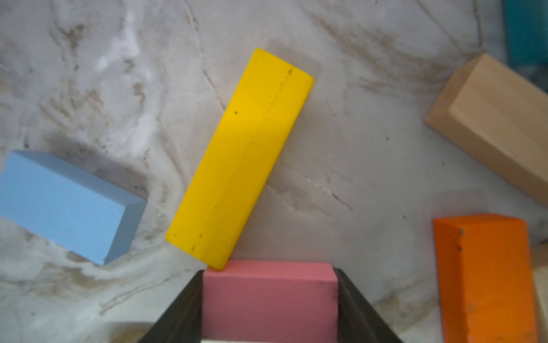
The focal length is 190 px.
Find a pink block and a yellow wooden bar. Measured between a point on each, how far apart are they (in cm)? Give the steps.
Pink block: at (267, 301), depth ≈ 8.3 cm
Yellow wooden bar: at (269, 98), depth ≈ 8.4 cm
Gap in the image plane ≈ 8.2 cm
Depth gap = 8.4 − 8.3 = 0.1 cm
Straight-line distance = √(gap in the image plane² + depth gap²) = √(8.2² + 0.1²) = 8.2 cm
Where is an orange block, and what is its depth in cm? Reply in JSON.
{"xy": [482, 244], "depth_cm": 8.1}
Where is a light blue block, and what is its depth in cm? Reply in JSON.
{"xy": [58, 200], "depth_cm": 8.7}
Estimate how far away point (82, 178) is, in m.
0.091
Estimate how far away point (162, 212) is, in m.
0.100
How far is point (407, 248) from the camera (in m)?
0.096
